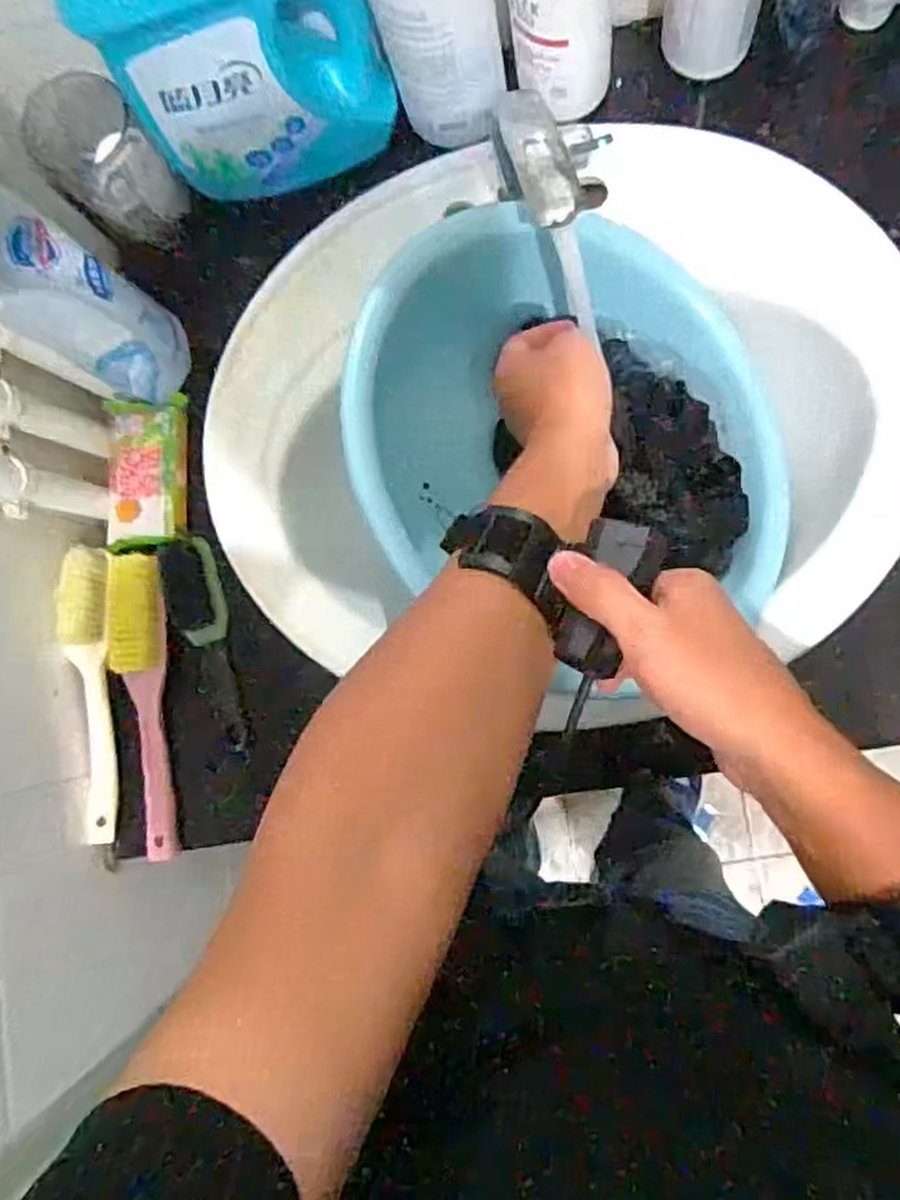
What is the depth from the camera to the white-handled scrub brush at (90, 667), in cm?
55.5
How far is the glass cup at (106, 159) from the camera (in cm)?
55.0
